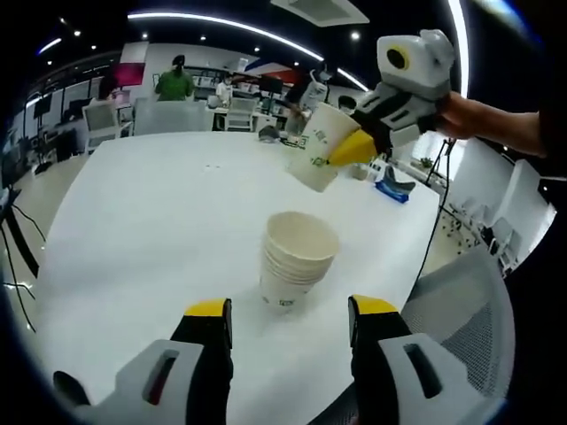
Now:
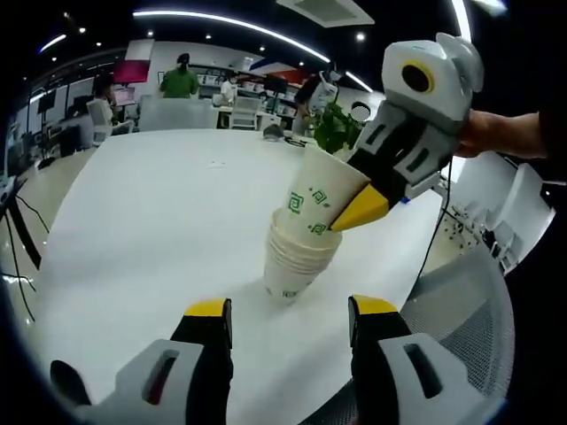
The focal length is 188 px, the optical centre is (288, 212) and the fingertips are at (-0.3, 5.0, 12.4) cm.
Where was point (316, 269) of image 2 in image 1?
[313, 279]
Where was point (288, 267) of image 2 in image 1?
[284, 278]
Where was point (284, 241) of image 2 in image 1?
[280, 252]
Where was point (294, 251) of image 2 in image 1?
[289, 262]
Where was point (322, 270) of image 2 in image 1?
[318, 280]
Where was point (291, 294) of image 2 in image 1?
[287, 303]
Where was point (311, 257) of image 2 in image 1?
[307, 268]
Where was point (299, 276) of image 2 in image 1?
[295, 286]
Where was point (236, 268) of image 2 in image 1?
[232, 275]
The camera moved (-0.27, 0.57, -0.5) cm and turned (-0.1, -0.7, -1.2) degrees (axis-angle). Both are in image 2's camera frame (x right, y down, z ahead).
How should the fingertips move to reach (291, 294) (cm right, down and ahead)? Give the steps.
Same point in image 1: (287, 303)
Lens distortion: small
With the camera's turn undone = (287, 303) rotated by (0.1, 0.7, 1.2) degrees = (287, 303)
Disparity in y = 303 - 294 = 9 px, too small to triangulate
Estimated depth: about 20.4 cm
Right of the camera: about 0.3 cm
Down from the camera: about 9.5 cm
Offset = (right, down, depth) - fingertips = (0.3, 9.5, 20.4) - (-0.3, 5.0, 12.4) = (0.6, 4.5, 8.0) cm
If I closed now, would that point be between the fingertips? no
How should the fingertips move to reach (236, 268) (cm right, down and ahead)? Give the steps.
Same point in image 1: (232, 275)
Lens distortion: small
With the camera's turn undone = (232, 275) rotated by (0.1, 0.7, 1.2) degrees = (233, 273)
Disparity in y = 273 - 268 = 5 px, too small to triangulate
Estimated depth: about 25.5 cm
Right of the camera: about -7.5 cm
Down from the camera: about 8.1 cm
Offset = (right, down, depth) - fingertips = (-7.5, 8.1, 25.5) - (-0.3, 5.0, 12.4) = (-7.2, 3.1, 13.1) cm
If I closed now, would that point be between the fingertips? no
